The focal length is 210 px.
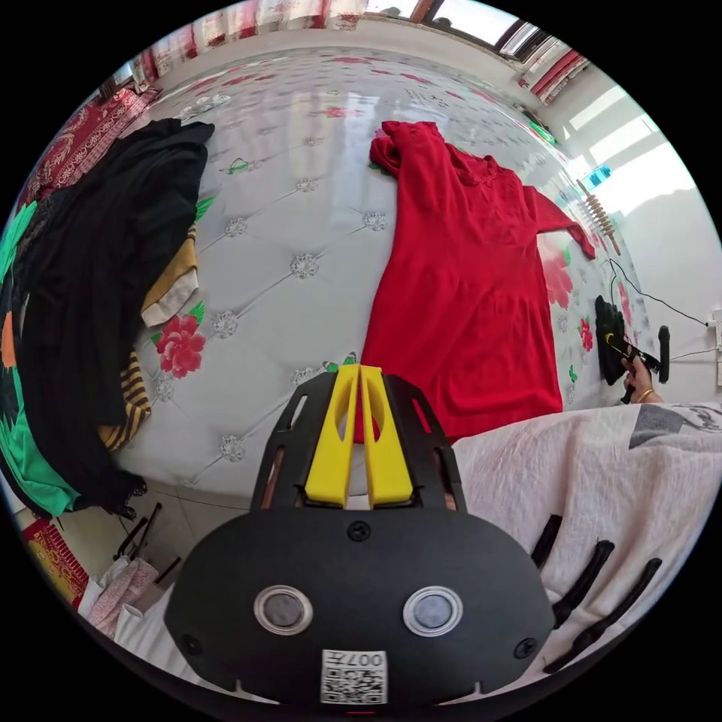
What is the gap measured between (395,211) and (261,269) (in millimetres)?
245

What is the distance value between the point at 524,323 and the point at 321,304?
37.4 cm

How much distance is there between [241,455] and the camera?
253mm

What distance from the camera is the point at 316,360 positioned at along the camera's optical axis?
0.278 m

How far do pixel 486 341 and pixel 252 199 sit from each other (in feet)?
1.552

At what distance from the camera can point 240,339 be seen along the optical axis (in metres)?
0.262

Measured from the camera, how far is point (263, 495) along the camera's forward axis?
0.059 metres

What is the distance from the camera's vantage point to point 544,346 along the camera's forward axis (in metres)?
0.342

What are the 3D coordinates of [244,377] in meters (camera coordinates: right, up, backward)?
(-0.162, -0.014, -0.261)

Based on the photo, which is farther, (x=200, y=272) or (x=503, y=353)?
(x=503, y=353)

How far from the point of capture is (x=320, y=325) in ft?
0.922

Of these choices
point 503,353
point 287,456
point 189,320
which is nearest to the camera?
point 287,456

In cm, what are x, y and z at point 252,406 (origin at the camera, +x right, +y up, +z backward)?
(-15.2, -5.4, -26.0)

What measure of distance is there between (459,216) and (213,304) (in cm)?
45.0

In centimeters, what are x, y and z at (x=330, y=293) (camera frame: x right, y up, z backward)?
(-4.7, 10.3, -28.5)

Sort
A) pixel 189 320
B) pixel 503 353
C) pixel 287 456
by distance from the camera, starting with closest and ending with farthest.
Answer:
1. pixel 287 456
2. pixel 189 320
3. pixel 503 353

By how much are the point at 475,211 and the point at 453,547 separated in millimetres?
512

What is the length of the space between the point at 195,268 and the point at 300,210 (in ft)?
0.621

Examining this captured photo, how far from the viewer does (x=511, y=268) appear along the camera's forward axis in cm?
33.7

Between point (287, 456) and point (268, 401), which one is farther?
point (268, 401)

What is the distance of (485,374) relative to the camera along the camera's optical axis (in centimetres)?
31.8

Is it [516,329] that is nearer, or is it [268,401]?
[268,401]

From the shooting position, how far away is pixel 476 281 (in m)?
0.319
